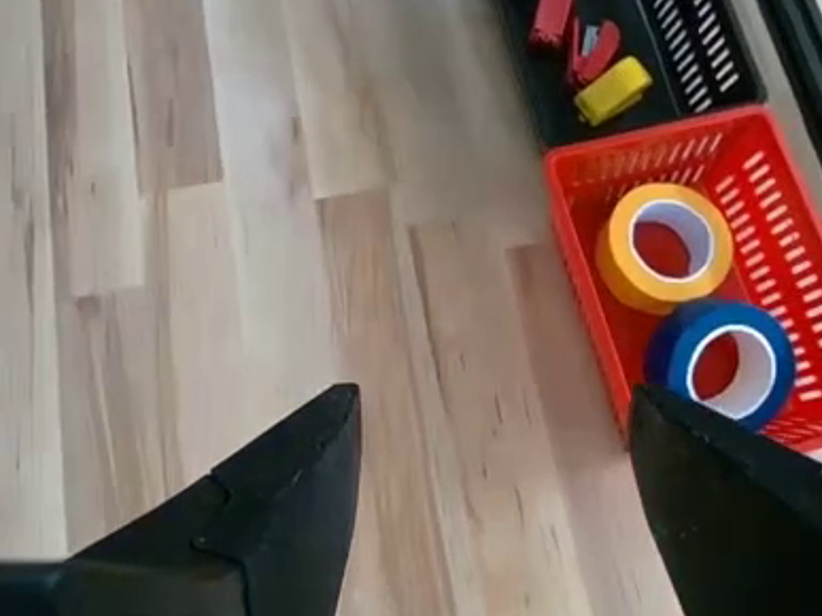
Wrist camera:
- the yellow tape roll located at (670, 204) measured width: 6.4 cm
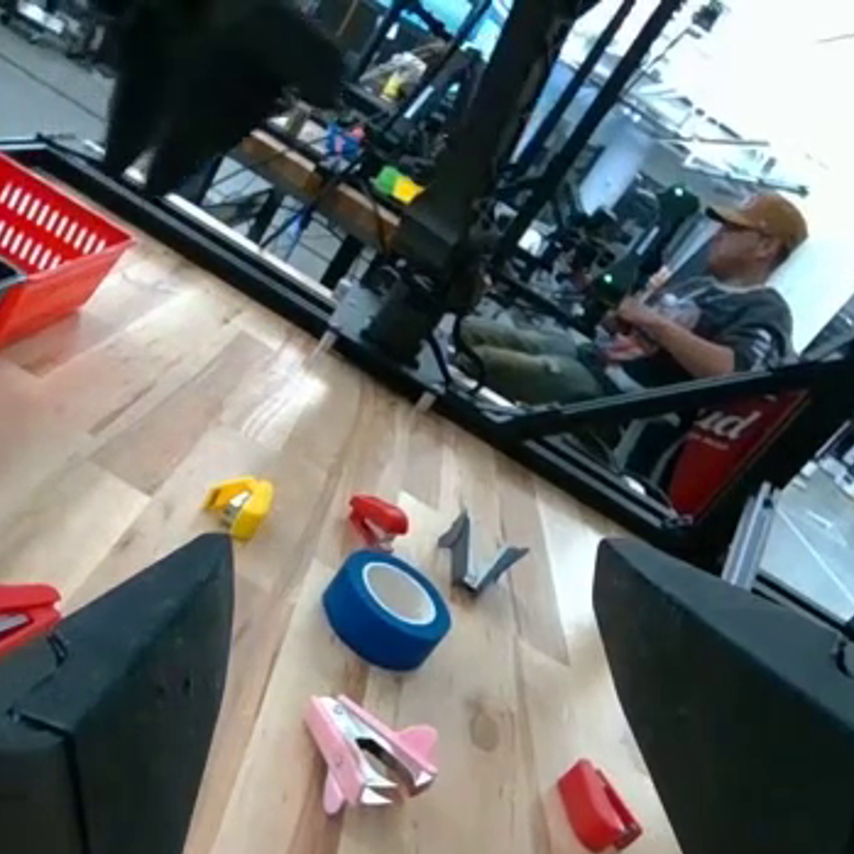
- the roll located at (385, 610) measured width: 5.9 cm
